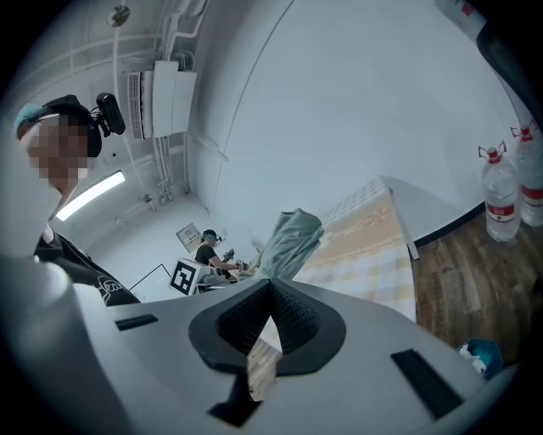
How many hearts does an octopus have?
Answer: An octopus has three hearts.
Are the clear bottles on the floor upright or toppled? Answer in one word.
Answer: Upright
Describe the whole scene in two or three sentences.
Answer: A fisheye view shows a white-walled room with a table covered by a yellow and white checked cloth, with a crumpled grey-green cloth on it. A person wearing a cap and a head-mounted device is close by on the left, and another person in a cap is further back. Two clear bottles with red caps stand on the wood-look floor at the right.
Please give distance of the cloth at <366, 247> from the surface at <356, 200>.
Answer: Approximately 0.47 m.
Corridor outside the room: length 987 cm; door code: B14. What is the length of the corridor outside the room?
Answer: The corridor outside the room is 987 cm long.
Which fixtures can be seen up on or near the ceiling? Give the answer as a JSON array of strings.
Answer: ["light", "air conditioner", "pipes"]
